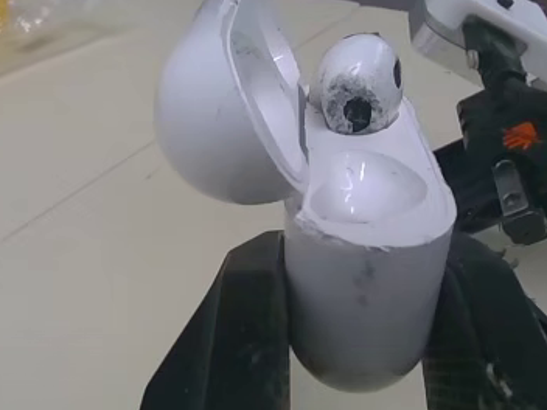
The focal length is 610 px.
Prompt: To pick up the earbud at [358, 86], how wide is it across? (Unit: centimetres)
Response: 1.1 centimetres

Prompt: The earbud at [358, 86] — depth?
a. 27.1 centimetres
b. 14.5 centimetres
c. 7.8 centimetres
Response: c. 7.8 centimetres

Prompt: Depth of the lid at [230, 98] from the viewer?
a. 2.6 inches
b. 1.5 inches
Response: a. 2.6 inches

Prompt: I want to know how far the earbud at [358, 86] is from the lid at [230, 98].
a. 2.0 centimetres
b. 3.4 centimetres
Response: a. 2.0 centimetres

